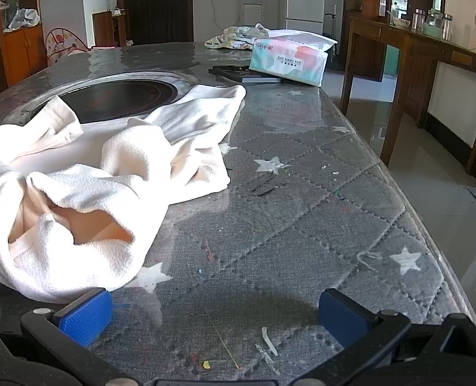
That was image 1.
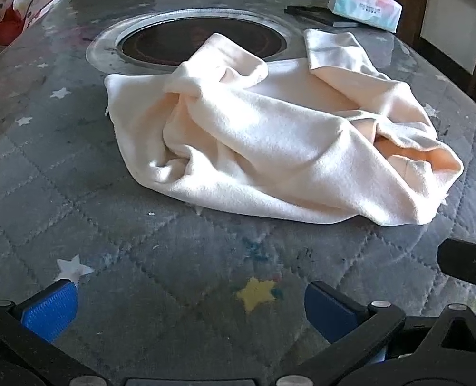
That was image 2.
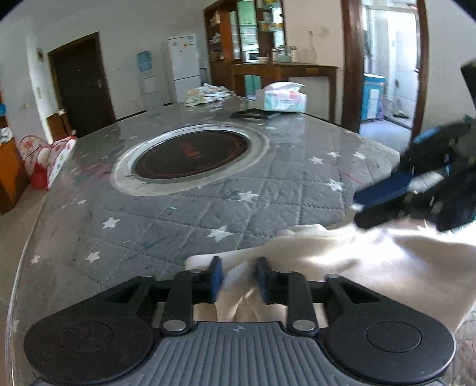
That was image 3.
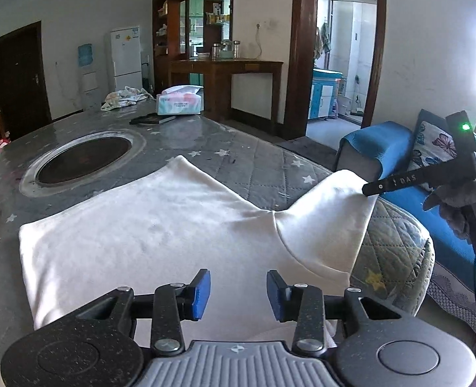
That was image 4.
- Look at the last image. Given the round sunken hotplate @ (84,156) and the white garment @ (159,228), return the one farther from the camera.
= round sunken hotplate
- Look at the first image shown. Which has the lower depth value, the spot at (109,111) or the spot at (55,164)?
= spot at (55,164)
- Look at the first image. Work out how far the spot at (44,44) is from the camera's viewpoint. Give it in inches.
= 117.2
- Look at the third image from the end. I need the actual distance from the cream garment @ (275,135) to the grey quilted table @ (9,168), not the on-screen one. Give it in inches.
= 8.5
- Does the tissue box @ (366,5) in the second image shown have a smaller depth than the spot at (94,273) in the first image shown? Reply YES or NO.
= NO
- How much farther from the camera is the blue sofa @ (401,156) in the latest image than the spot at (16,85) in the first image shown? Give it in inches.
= 18.0
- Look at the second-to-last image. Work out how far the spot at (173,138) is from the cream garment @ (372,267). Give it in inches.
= 18.7
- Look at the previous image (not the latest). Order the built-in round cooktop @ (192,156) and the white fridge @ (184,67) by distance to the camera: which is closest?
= built-in round cooktop
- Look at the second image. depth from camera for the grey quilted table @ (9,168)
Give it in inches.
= 9.8
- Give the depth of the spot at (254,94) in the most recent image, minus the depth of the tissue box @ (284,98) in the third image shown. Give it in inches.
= 75.7
